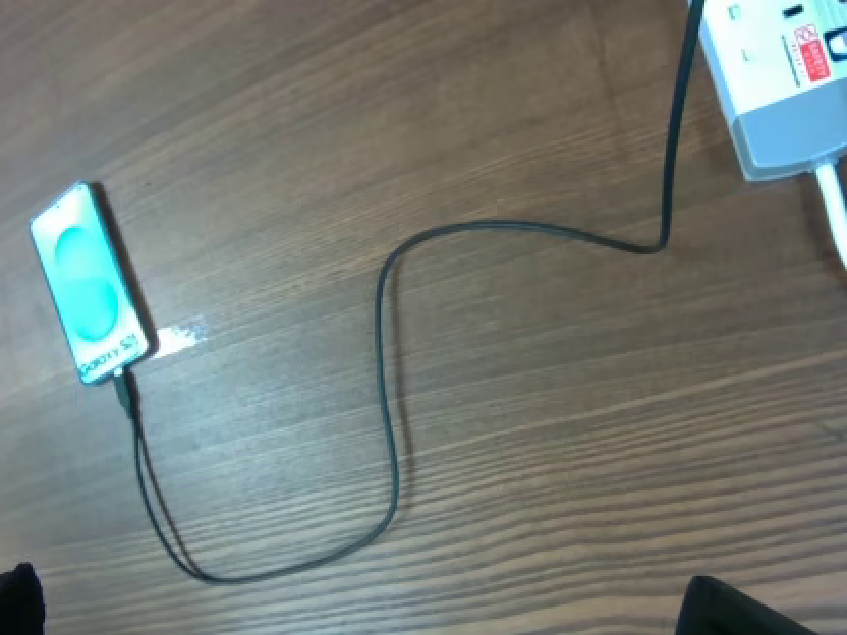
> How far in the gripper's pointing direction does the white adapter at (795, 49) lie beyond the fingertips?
0.28 m
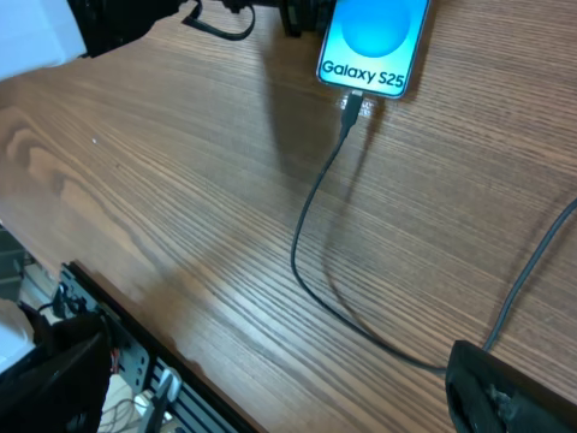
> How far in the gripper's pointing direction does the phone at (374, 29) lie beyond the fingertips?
0.25 m
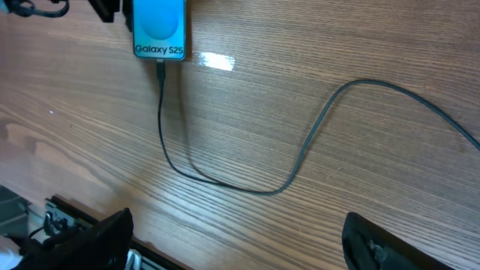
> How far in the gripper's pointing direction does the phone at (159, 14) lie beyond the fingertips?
0.30 m
